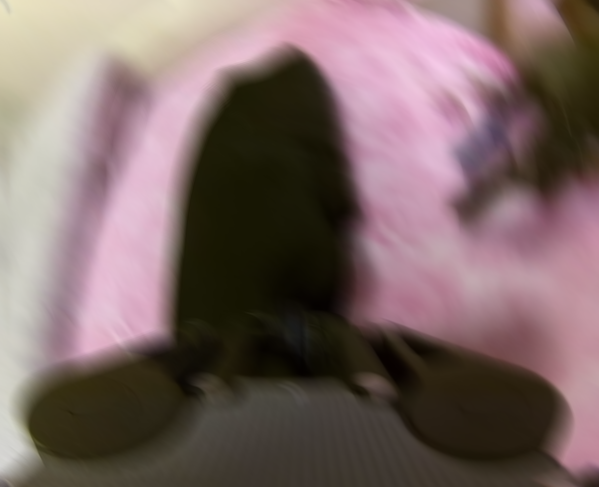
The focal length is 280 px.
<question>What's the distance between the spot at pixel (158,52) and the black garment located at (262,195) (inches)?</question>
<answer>34.5</answer>
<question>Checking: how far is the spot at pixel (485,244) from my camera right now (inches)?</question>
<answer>7.3</answer>
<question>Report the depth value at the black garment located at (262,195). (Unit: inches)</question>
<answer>11.1</answer>
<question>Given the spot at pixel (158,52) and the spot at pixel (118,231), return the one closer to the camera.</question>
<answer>spot at pixel (118,231)</answer>
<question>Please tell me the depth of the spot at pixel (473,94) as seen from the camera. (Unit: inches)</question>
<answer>10.1</answer>
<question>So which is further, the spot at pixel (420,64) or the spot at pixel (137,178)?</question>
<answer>spot at pixel (137,178)</answer>
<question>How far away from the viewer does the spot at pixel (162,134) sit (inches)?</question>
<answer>21.3</answer>
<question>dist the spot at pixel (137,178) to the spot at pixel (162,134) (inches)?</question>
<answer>4.9</answer>
